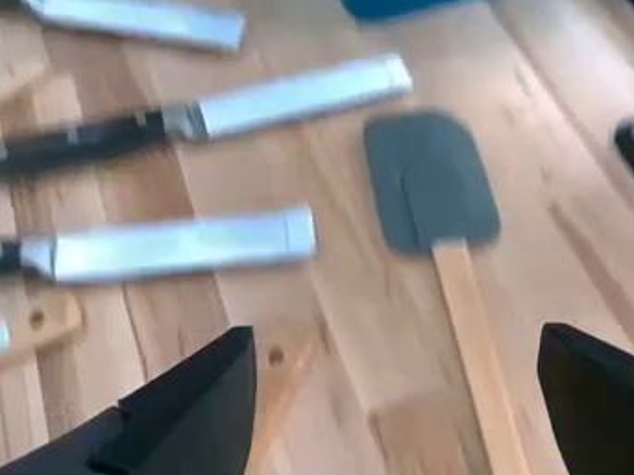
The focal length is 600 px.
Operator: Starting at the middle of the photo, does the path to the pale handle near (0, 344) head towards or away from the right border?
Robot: away from
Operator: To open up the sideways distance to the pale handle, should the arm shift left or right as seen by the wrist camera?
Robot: right
